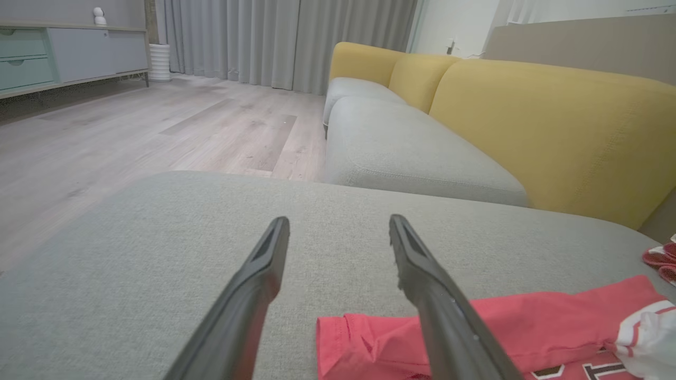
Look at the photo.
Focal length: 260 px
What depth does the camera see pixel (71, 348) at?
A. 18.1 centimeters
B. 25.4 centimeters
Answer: A.
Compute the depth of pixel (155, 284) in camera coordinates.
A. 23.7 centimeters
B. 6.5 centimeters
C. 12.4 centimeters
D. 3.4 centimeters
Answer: A.
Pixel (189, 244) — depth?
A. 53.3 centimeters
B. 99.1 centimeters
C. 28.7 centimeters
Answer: C.
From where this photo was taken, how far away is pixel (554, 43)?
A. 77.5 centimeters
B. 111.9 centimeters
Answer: B.
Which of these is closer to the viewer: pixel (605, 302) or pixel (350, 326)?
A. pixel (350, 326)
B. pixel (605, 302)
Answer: A.
